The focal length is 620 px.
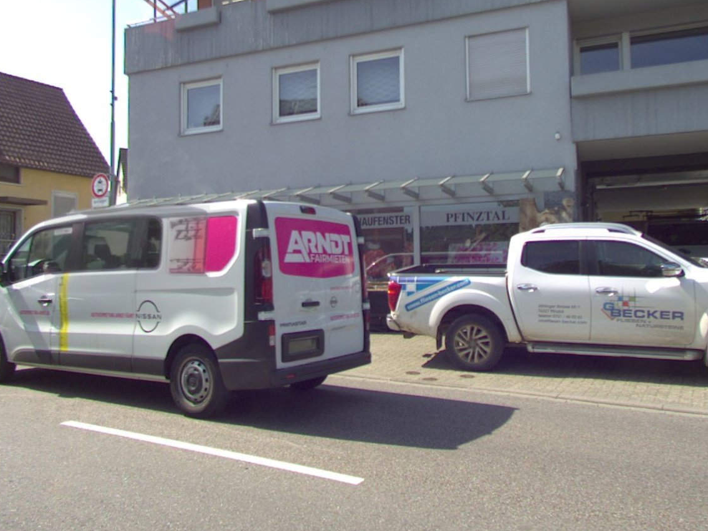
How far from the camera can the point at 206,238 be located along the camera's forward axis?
5594 millimetres

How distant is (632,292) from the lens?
7.31 meters

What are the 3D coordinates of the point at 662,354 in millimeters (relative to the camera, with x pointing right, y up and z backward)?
(3539, -993, -7265)

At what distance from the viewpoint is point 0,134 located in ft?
79.7

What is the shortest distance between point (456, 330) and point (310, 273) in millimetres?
1841

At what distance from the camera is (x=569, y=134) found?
11.3 metres

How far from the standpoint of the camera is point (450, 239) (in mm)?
6155

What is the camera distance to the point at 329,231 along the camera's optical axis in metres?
4.92

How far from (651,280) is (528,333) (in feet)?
5.04

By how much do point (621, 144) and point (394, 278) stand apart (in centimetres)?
822

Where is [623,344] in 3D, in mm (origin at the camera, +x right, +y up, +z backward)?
(3172, -900, -7444)

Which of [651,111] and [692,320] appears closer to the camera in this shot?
[692,320]

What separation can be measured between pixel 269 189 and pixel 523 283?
725 cm

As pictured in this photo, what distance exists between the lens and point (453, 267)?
242 inches

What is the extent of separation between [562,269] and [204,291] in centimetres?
454

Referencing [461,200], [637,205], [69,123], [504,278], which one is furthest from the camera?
[69,123]

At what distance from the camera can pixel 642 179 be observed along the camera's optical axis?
556 inches

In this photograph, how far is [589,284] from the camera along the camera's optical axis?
7.50 metres

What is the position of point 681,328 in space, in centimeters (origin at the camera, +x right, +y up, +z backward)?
(370, -68, -713)

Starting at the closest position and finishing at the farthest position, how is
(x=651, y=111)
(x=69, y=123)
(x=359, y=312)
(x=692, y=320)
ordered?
(x=359, y=312) → (x=692, y=320) → (x=651, y=111) → (x=69, y=123)

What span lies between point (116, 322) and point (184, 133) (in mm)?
9296

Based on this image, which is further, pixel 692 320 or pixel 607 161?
pixel 607 161

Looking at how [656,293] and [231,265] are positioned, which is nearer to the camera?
[231,265]
